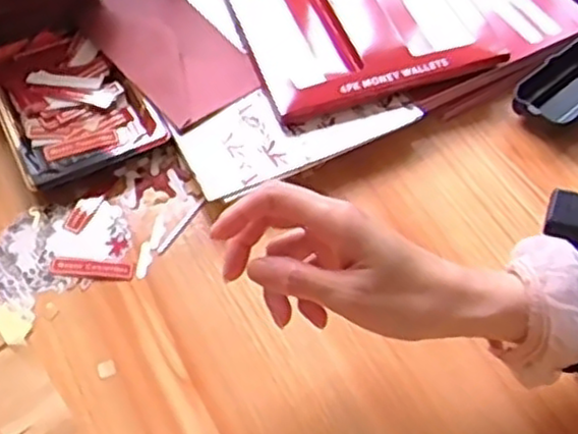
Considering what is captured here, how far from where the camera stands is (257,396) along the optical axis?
47.2 cm

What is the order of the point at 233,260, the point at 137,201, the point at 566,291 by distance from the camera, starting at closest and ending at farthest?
the point at 566,291 < the point at 233,260 < the point at 137,201

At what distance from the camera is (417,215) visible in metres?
0.558

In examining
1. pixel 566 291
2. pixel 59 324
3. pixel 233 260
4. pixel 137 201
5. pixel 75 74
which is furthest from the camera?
pixel 75 74

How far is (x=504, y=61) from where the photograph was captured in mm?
602

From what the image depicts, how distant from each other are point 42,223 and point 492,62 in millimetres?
374

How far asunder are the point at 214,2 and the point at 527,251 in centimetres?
37.7

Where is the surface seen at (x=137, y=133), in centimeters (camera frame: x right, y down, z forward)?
(-12.4, -6.8, 60.3)

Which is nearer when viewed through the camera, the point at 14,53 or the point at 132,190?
the point at 132,190

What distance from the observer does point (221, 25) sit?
0.650 m

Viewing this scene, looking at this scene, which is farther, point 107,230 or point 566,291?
point 107,230

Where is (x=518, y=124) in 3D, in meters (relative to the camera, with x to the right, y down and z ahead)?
(0.186, -0.075, 0.599)

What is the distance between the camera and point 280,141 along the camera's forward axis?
56.7 centimetres

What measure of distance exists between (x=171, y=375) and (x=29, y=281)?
12.7 cm

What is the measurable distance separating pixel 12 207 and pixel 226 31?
0.235 meters

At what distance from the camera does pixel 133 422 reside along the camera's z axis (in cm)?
46.2

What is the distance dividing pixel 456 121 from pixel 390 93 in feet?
0.221

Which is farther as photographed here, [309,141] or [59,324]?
[309,141]

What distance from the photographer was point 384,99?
23.16 inches

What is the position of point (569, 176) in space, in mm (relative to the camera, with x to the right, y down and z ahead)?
(219, -31, 577)

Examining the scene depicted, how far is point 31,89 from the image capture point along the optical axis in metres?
0.607

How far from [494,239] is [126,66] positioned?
322mm

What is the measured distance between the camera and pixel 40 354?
0.487 metres
